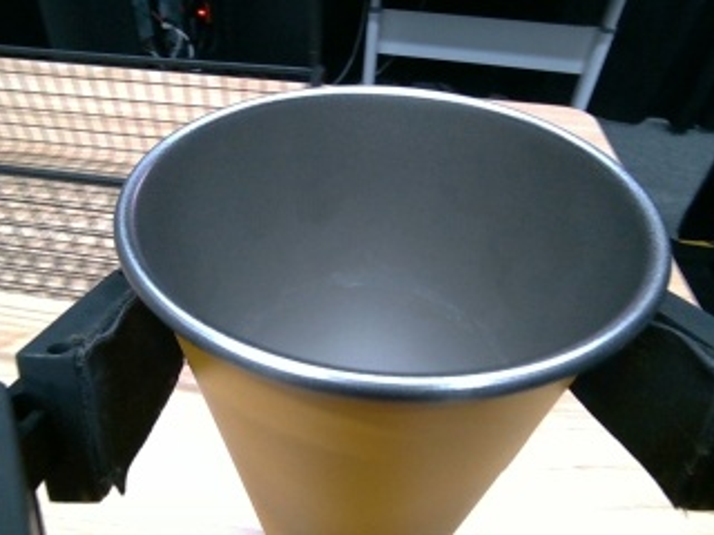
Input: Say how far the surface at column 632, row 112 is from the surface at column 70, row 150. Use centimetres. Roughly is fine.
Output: 210
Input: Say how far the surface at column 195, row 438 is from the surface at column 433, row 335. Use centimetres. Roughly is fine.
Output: 12
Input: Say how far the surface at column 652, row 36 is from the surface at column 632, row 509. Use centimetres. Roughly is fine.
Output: 203
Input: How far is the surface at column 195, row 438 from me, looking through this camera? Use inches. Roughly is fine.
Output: 7
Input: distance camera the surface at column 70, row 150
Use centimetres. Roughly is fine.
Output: 35
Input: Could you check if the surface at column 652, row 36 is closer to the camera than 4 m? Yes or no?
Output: Yes
